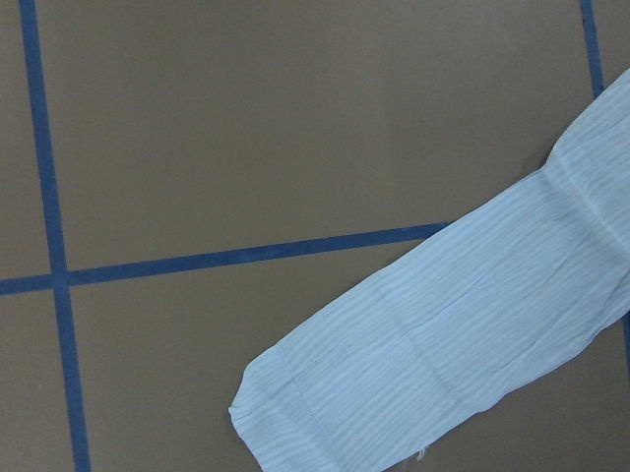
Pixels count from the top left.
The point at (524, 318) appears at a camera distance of 33.8cm.
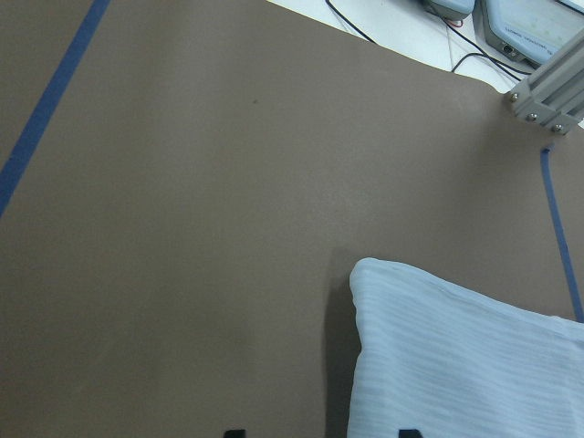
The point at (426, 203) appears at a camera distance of 32.3cm.
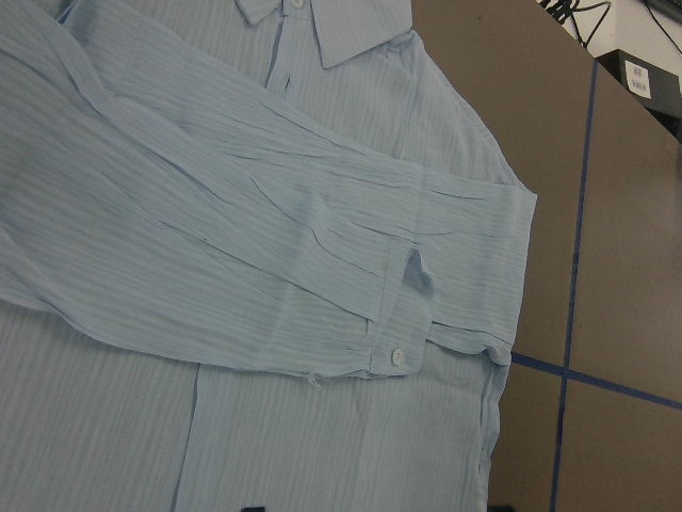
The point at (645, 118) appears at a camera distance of 71.4cm.
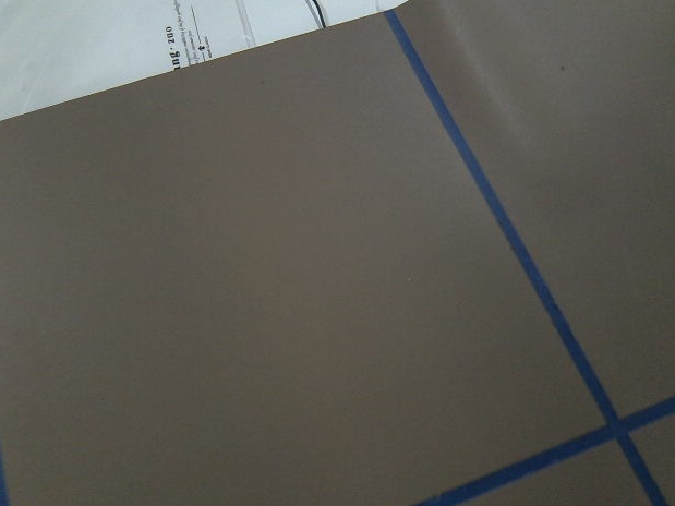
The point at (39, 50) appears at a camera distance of 48.0cm.
